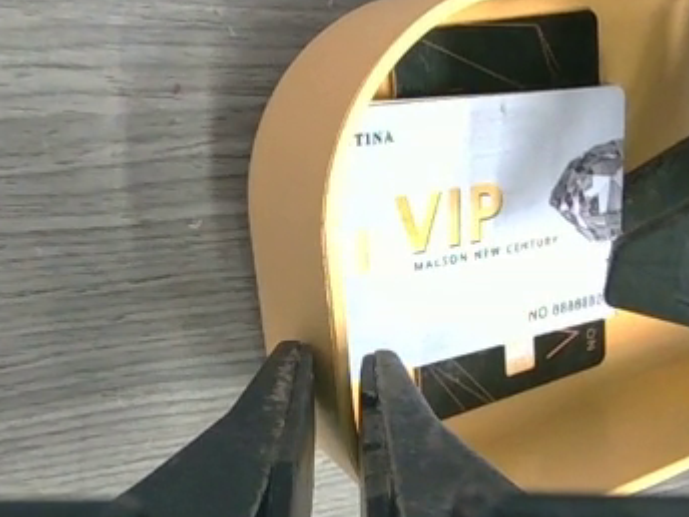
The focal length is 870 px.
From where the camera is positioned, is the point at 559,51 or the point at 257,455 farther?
the point at 559,51

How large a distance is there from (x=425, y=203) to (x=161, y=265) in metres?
0.05

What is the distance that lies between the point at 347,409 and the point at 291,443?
36 millimetres

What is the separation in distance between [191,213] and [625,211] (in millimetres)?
100

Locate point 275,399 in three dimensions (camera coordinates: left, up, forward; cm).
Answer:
(0.9, -1.9, 11.5)

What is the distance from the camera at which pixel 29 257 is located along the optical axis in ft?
0.50

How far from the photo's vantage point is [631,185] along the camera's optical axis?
19.8 centimetres

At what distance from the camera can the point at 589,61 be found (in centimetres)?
18.6

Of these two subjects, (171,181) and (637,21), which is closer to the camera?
(171,181)

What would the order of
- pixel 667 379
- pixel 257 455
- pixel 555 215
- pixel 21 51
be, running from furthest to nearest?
pixel 667 379
pixel 555 215
pixel 21 51
pixel 257 455

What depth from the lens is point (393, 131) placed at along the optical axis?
0.541 ft

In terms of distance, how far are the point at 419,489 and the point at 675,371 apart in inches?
5.96

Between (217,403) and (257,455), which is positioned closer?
(257,455)

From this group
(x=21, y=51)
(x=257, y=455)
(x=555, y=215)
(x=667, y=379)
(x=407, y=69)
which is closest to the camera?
(x=257, y=455)

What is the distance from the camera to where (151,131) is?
158mm

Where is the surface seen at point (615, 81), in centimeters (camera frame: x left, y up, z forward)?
(-6.2, 4.1, 19.8)

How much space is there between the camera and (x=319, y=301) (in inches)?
5.43

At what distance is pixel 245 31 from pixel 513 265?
0.245 feet

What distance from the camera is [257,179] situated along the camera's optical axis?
15.4 centimetres

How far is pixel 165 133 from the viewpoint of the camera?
0.16 metres

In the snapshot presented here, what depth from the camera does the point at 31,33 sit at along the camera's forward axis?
0.477 ft

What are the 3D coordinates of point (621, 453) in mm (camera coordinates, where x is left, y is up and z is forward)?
(-61, -43, 190)

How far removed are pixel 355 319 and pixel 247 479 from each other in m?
0.09
